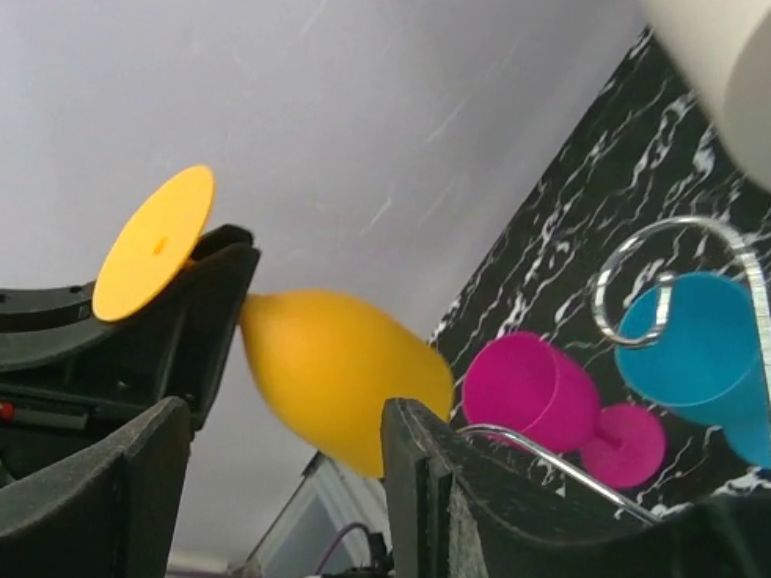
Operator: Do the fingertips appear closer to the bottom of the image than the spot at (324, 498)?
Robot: no
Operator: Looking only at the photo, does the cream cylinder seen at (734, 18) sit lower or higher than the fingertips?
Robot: higher
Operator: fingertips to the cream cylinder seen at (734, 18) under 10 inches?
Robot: no
